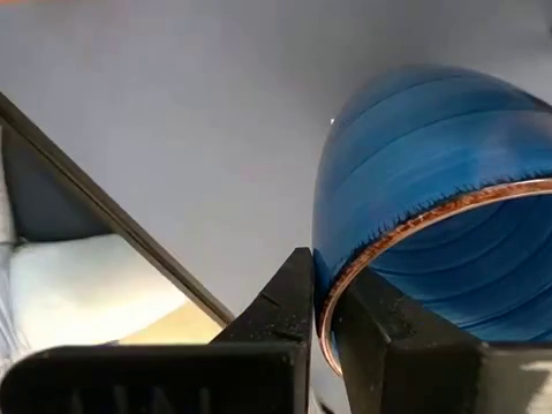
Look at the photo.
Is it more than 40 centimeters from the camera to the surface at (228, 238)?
no
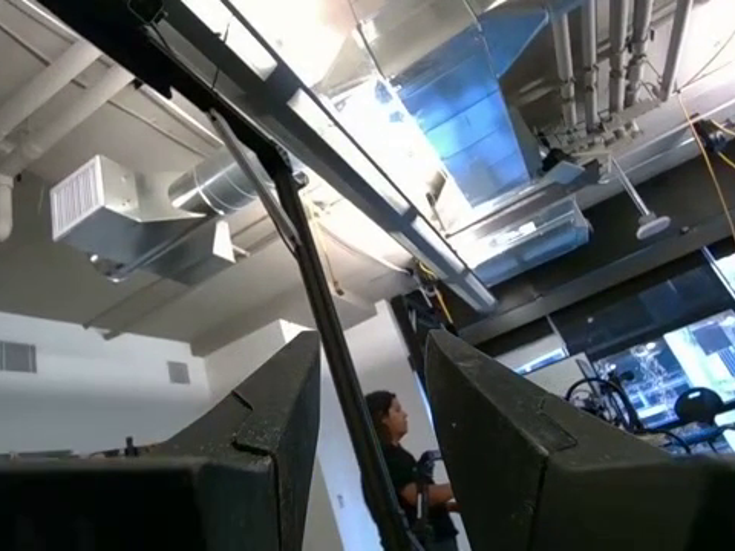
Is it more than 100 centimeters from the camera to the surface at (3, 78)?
yes
